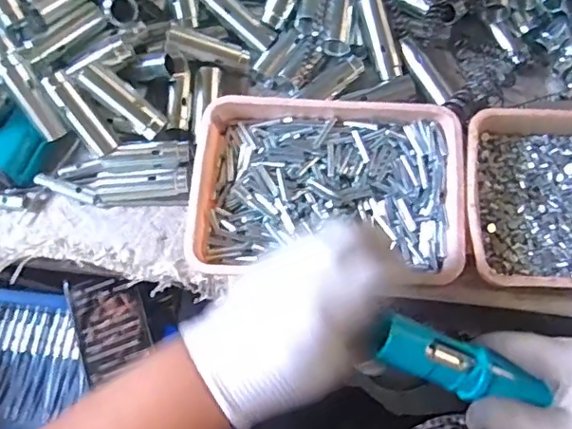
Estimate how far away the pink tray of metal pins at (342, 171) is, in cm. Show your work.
Edge pixels: (189, 185), (463, 197)
True span ~ 21.0 cm
Span in the image = sqrt((463 - 189)**2 + (197 - 185)**2) = 274 px
Focal length ~ 530 px
Distance from the camera = focal length * true span / span in the image = 530 * 21.0 / 274 = 40.6 cm
